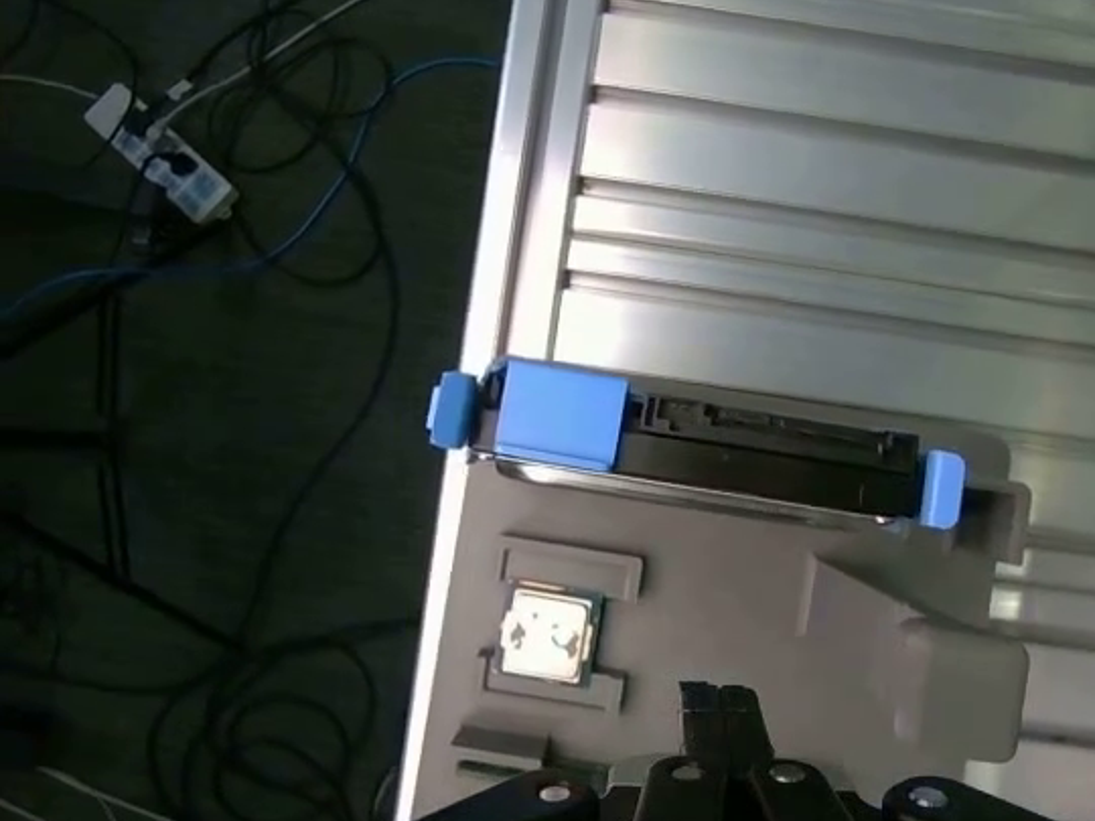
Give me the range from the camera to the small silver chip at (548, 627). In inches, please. Around 12.0 in.
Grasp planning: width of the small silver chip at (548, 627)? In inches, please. About 1.4 in.
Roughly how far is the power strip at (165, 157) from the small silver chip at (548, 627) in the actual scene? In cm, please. Around 109.3 cm, point to point.
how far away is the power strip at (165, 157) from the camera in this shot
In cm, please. Around 108.9 cm.
